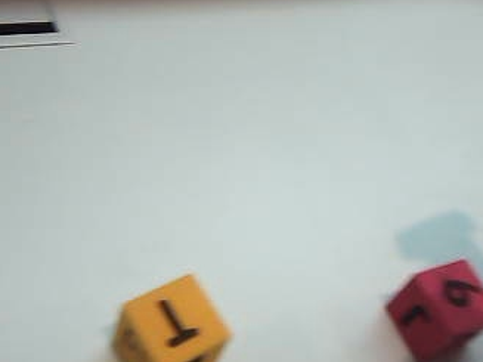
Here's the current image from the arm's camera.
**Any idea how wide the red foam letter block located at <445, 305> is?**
7 cm.

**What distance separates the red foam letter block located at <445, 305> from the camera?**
47 cm.

